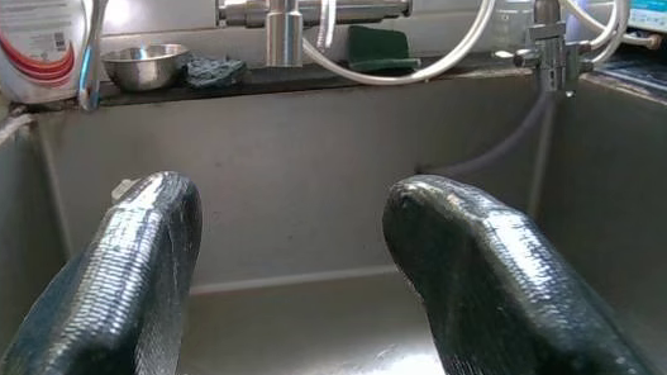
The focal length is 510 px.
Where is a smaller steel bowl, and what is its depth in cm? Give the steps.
Location: (151, 66)
Opposite edges: (108, 72), (183, 63)
Span in pixels = sqrt((183 - 108)^2 + (72 - 63)^2) = 76 px
Real span: about 7.1 cm
Distance = focal length * real span / span in pixels = 510 * 7.1 / 76 = 47.6 cm
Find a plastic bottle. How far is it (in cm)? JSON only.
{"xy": [29, 9], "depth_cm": 44.1}
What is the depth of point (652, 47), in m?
0.488
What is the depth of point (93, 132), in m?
0.487
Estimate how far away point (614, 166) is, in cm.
45.0
